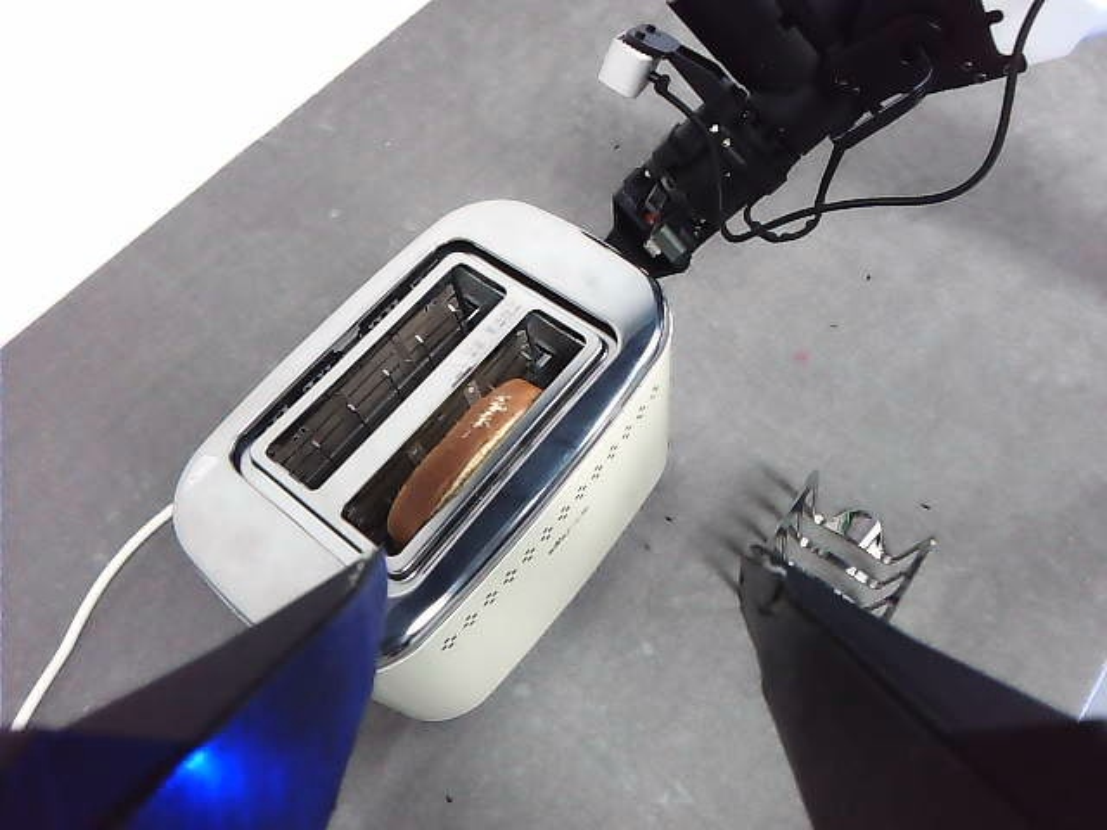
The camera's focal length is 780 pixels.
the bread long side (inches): 3.8
